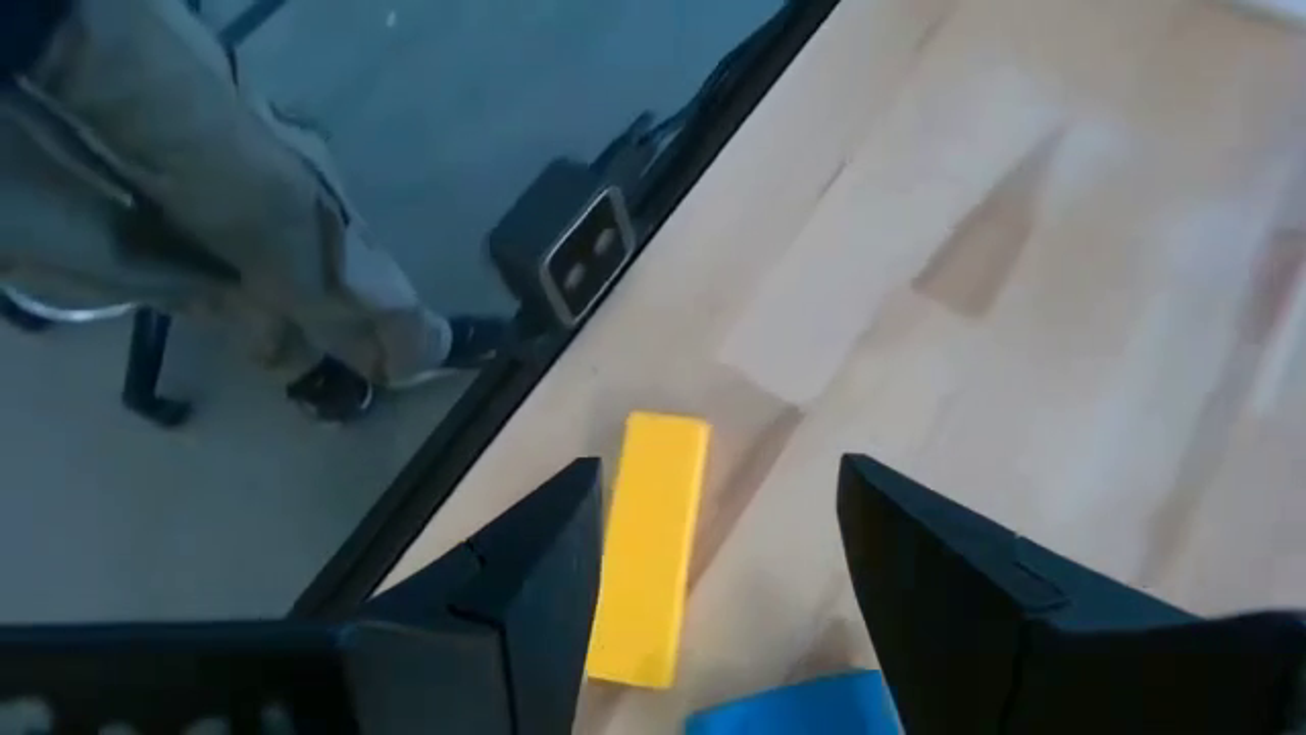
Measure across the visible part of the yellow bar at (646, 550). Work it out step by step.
Actual size: about 9.0 cm
Endpoints: (627, 684), (666, 415)
Size in the image = sqrt((666 - 627)^2 + (684 - 415)^2) = 272 px
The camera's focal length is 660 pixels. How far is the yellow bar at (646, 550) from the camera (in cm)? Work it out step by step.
Depth = focal length * actual size / size in the image = 660 * 9.0 / 272 = 21.8 cm
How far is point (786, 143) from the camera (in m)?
0.298
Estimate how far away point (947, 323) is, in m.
0.260
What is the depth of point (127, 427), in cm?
101.2
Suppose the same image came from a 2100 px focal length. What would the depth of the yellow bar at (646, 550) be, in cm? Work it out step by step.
Depth = focal length * actual size / size in the image = 2100 * 9.0 / 272 = 69.5 cm
